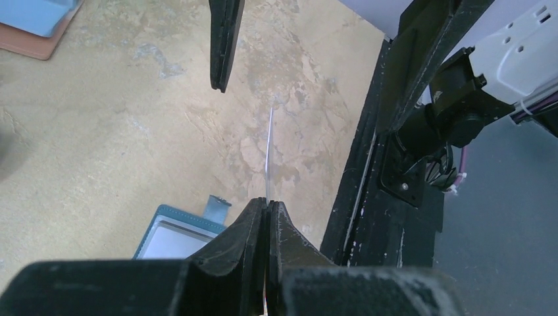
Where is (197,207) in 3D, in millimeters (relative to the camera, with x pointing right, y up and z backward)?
(-85, -48, -280)

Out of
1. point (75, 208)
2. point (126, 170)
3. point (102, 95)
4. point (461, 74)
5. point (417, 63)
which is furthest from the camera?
point (461, 74)

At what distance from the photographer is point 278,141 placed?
352mm

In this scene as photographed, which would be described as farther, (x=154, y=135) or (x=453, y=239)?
(x=453, y=239)

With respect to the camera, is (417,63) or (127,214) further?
(127,214)

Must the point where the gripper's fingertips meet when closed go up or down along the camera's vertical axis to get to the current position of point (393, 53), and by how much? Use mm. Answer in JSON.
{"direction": "up", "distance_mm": 82}

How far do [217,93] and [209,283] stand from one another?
1.077 feet

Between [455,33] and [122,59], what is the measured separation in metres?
0.325

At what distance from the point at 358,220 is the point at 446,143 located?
0.496 feet

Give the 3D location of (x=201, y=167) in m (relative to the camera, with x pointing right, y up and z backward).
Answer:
(-0.086, -0.009, -0.299)

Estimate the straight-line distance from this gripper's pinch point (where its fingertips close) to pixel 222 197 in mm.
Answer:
157

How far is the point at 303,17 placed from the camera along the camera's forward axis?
1.569 ft

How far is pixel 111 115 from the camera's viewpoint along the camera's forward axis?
28.5 cm

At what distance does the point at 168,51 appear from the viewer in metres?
0.344

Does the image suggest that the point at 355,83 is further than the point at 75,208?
Yes

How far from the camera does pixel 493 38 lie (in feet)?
0.966

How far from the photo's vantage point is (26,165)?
23.9 centimetres

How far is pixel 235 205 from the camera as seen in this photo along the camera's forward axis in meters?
0.297

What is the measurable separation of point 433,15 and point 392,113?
4.6cm

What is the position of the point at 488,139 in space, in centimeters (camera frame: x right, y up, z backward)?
(39.1, 3.7, -53.3)

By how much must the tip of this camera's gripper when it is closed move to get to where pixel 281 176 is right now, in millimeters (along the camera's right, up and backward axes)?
(7, 4, -185)

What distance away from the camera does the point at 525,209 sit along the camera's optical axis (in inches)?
19.03

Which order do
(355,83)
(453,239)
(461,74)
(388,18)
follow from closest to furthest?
(461,74)
(453,239)
(355,83)
(388,18)

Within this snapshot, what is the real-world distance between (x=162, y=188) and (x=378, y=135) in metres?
0.310

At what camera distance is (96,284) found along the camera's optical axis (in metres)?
0.031

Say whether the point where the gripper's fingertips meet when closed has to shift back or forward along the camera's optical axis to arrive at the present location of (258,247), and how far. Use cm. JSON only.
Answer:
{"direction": "back", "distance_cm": 5.9}

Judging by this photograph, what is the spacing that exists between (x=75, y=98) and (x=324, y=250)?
30.2 cm
